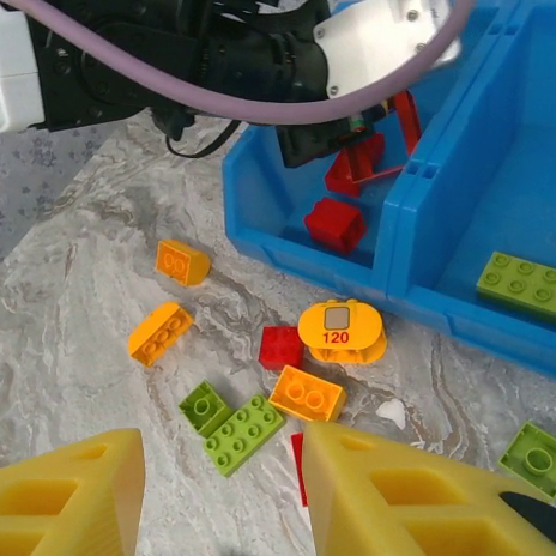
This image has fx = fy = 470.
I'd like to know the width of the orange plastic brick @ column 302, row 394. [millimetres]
31
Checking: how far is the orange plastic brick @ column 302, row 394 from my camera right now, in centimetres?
34.8
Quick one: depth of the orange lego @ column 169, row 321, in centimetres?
43.3
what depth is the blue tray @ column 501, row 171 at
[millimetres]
396
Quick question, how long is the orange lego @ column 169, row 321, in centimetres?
6.4
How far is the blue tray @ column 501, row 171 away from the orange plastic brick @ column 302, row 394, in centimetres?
25.6
